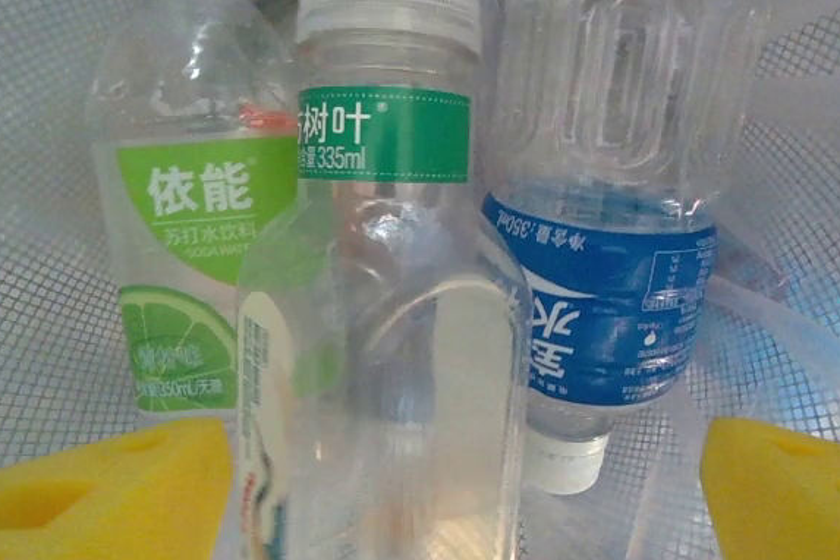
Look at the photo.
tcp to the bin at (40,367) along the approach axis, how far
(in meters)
The bin at (40,367) is 0.154 m ahead.
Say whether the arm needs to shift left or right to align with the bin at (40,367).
I'm going with left.
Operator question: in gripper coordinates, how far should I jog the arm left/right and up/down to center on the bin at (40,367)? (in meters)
Move 0.209 m left and 0.109 m down.
